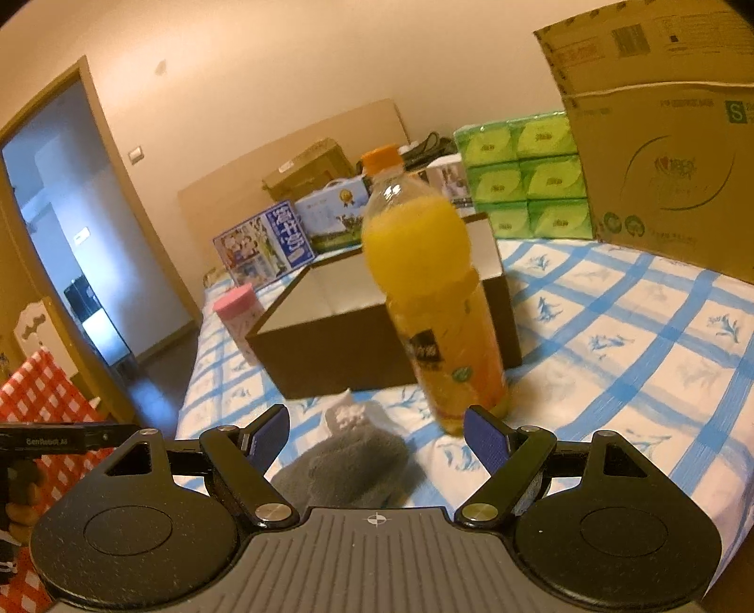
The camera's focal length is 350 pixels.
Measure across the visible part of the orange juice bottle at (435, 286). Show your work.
Actual size ~ 7.8 cm
Edge pixels: (387, 300), (478, 274)
Size in the image = sqrt((478 - 387)**2 + (300 - 274)**2) = 95 px
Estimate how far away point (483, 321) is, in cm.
28.6
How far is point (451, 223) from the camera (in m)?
0.254
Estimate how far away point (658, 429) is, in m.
0.226
